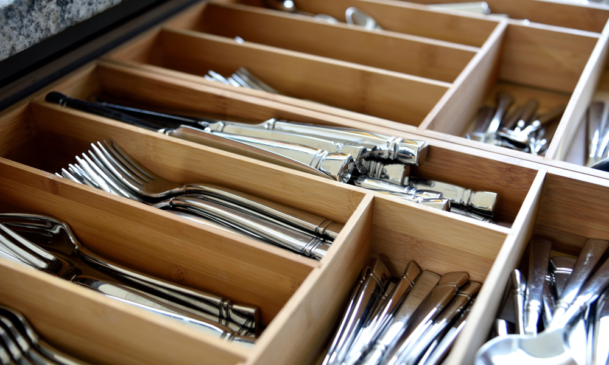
distance from the silverware at [303, 129] to the fork handle at [179, 291] (m): 0.118
the fork handle at [179, 291] distance from lens (m): 0.362
